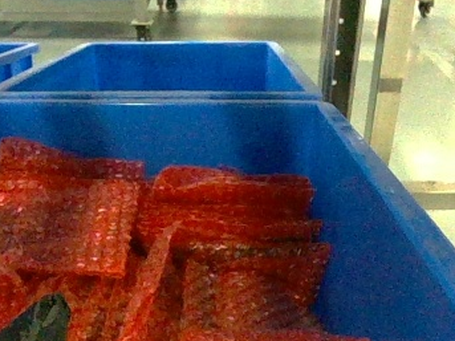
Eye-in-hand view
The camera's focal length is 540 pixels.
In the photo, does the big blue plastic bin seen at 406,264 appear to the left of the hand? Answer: No
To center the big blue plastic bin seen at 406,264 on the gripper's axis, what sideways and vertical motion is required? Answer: Right 7.1 centimetres and down 8.3 centimetres
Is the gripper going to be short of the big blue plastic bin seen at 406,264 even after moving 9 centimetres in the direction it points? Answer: Yes
